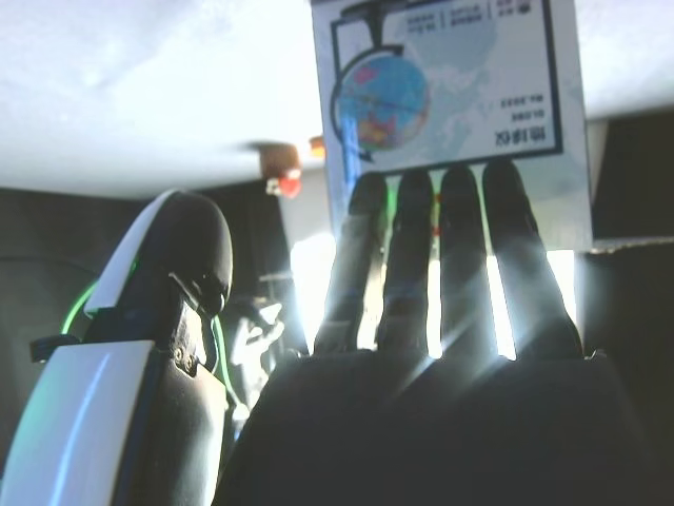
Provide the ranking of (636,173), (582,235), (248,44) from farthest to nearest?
(636,173), (248,44), (582,235)

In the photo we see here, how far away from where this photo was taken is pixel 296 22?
0.233m

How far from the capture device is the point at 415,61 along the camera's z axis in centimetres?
19.6

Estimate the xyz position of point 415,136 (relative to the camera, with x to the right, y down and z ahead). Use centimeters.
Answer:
(3.4, -7.1, 19.8)

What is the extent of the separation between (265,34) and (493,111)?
176 mm

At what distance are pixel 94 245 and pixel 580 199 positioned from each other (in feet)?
3.120

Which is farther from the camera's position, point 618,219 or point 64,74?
point 618,219

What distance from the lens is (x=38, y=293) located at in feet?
2.138

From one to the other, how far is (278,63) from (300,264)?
0.584 metres

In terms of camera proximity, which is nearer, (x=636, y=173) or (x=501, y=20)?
(x=501, y=20)

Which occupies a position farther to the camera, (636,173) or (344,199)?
(636,173)

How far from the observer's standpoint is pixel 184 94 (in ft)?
1.064

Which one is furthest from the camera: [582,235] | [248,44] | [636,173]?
[636,173]

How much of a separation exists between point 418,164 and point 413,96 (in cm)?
4.1

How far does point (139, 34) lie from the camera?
0.222m

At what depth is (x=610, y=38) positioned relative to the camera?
284mm

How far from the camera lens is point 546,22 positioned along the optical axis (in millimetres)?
180

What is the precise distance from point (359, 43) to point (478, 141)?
9.6 centimetres

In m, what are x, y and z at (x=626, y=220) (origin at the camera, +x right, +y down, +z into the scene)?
(0.546, -0.071, 0.658)

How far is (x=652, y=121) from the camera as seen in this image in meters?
0.595

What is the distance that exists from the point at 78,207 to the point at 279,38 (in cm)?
75.9

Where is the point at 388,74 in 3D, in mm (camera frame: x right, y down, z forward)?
(18, -110, 200)

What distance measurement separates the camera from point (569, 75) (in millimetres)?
179
